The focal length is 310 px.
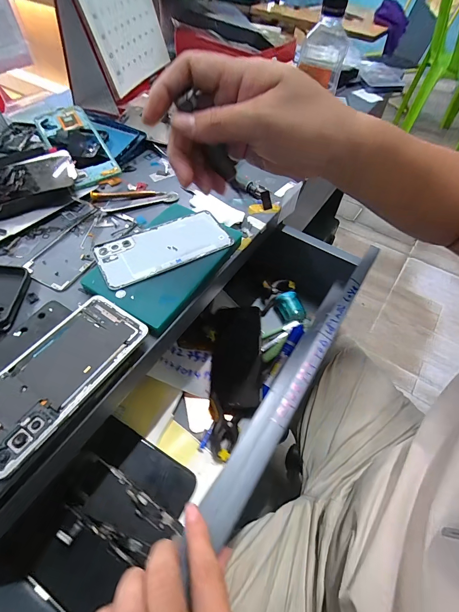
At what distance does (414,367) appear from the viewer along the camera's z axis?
1.08 metres

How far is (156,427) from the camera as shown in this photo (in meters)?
0.40

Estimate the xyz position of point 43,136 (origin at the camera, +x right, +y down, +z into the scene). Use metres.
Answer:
(-0.284, -0.258, 0.468)

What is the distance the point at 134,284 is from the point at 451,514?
1.118ft

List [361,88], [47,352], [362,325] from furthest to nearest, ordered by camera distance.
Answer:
[362,325] → [361,88] → [47,352]

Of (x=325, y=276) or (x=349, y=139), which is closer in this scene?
(x=349, y=139)

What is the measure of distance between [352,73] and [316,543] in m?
0.88

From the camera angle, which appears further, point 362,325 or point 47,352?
point 362,325

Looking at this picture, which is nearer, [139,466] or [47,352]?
[47,352]

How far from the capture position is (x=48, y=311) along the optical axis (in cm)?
30.6

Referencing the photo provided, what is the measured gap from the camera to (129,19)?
0.56 metres

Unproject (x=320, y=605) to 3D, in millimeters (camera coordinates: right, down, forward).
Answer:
(100, 329, 337)

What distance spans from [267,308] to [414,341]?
877 mm

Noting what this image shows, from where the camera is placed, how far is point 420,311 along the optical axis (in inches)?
47.79

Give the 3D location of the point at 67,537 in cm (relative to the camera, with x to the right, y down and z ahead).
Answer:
(-15.4, 22.0, 29.1)

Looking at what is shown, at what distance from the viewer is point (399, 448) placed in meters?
0.36

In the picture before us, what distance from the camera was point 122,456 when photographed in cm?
37.2

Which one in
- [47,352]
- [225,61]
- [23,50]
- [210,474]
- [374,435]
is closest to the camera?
[225,61]

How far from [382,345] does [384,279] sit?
0.33 m

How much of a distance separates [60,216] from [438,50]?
7.468ft

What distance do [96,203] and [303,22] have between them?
1242 millimetres

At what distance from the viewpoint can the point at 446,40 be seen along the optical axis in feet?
5.55

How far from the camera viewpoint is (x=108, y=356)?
0.27m
